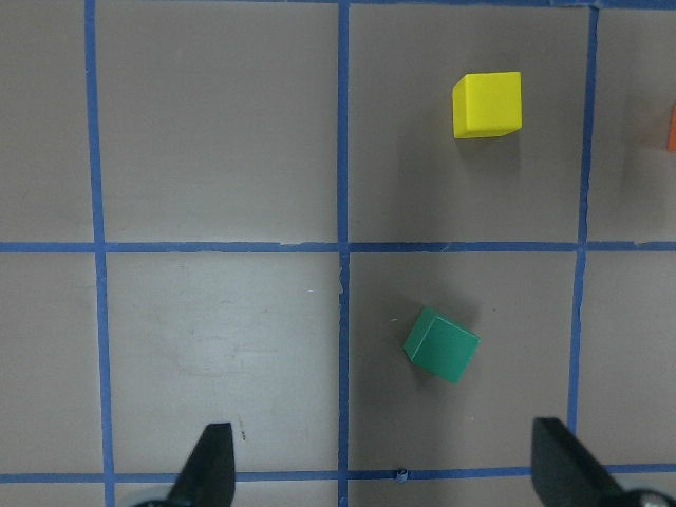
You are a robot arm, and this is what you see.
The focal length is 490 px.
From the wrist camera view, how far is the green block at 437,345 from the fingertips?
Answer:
11.8 in
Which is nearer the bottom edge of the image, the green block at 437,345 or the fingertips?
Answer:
the fingertips
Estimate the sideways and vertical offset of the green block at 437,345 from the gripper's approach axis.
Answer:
right: 2.9 in, down: 2.3 in
